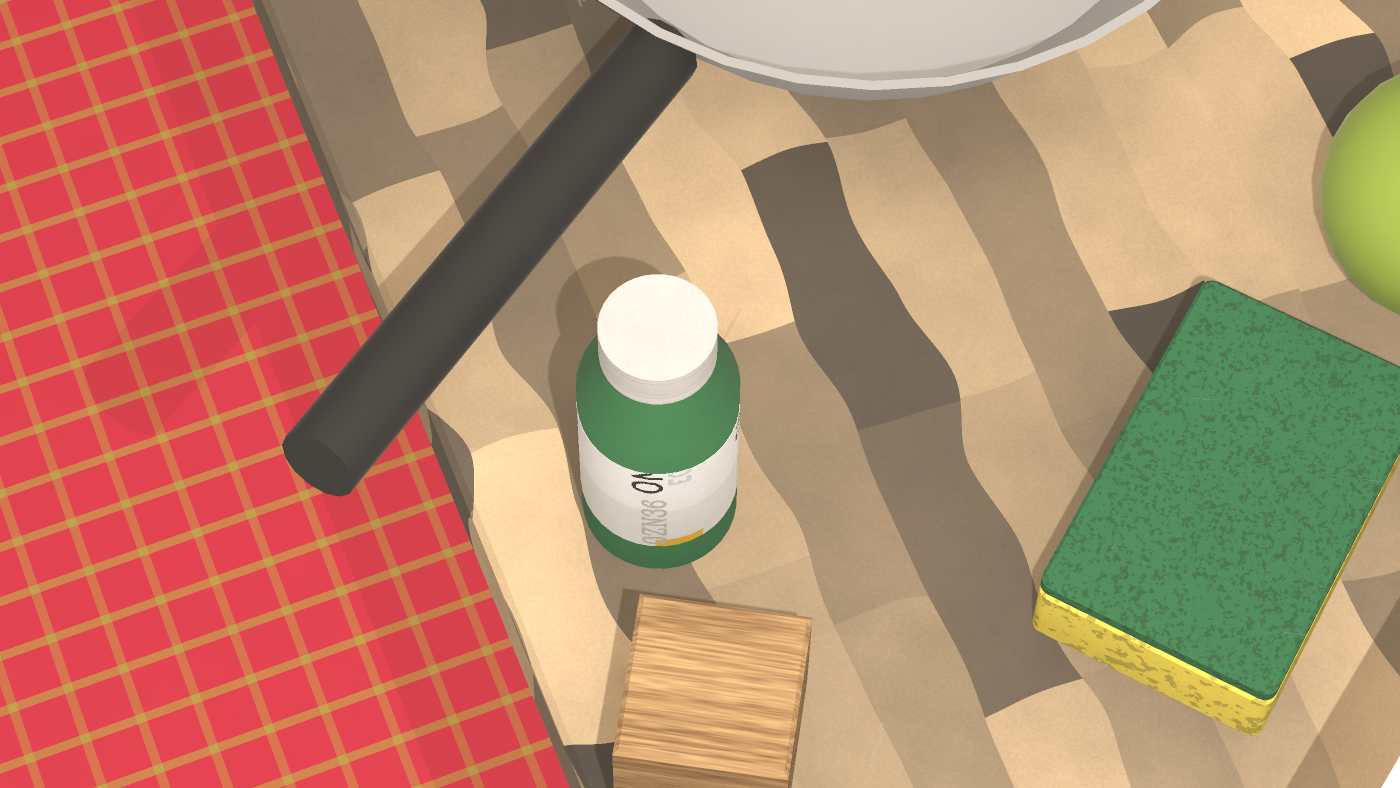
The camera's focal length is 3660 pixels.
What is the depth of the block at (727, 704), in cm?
93.5
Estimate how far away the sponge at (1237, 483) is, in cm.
100.3
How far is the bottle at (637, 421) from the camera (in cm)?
92.6
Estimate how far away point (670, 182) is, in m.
1.043
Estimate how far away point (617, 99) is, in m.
0.998
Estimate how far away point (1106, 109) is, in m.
1.055
